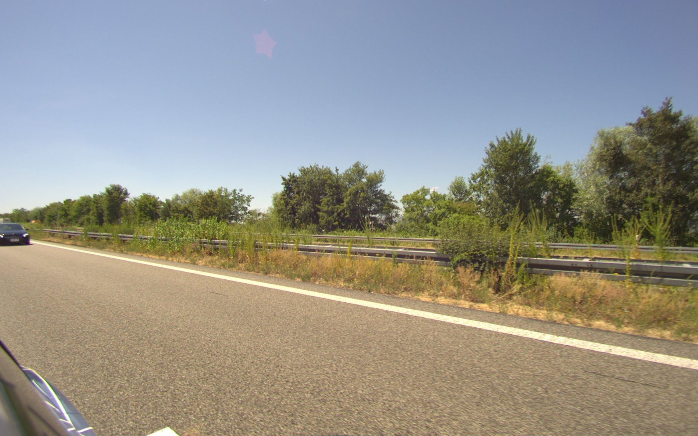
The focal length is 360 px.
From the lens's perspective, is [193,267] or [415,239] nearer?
[193,267]

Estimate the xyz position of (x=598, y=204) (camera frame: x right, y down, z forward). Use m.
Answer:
(16.88, -0.77, 24.02)

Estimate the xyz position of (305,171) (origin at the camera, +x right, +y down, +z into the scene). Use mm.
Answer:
(-4722, -5401, 44666)

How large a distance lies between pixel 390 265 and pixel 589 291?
12.9 ft

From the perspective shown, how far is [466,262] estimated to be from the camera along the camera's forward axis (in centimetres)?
754

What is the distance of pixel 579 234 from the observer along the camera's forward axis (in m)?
27.9

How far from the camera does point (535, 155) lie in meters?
27.2

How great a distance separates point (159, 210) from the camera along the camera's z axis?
7950cm

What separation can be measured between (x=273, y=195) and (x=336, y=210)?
20.4 meters

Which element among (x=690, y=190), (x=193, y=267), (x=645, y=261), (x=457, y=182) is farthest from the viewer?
(x=457, y=182)

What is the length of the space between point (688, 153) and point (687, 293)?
23146 millimetres

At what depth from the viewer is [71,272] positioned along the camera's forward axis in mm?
10850

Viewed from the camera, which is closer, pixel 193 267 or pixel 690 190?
pixel 193 267

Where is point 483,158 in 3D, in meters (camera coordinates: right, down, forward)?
(11.03, -4.47, 28.63)

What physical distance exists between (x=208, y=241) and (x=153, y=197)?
244 ft

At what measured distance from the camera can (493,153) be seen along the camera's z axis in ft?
91.6

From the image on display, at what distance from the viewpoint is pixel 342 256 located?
9.48 meters

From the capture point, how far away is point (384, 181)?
40.6m

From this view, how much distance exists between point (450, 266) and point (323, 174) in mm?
35703

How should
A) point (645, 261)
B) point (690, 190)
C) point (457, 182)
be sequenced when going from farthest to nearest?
point (457, 182), point (690, 190), point (645, 261)

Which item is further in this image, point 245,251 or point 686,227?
point 686,227

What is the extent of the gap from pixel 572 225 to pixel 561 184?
3.05m

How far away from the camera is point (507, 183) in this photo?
2779 centimetres
